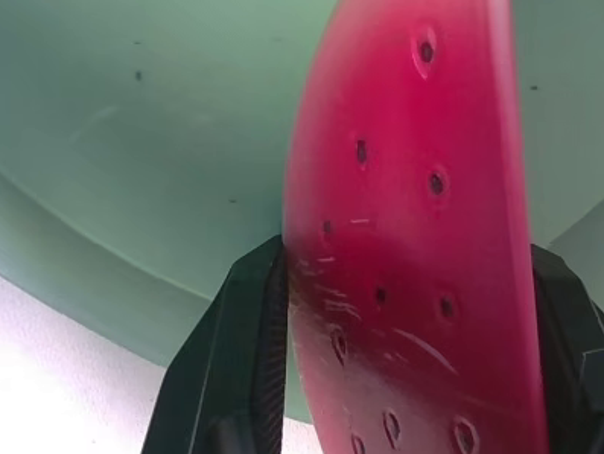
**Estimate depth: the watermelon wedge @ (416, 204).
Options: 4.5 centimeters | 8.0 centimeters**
8.0 centimeters

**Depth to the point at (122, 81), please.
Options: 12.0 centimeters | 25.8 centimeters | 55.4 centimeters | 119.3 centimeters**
12.0 centimeters

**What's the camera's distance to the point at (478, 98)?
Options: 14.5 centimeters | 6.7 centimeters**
6.7 centimeters

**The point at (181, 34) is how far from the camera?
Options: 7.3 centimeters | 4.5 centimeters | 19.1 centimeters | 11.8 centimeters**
11.8 centimeters

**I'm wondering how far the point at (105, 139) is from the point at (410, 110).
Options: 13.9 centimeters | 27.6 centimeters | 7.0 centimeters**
7.0 centimeters

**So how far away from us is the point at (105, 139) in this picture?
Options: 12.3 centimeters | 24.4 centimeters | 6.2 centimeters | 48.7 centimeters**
12.3 centimeters

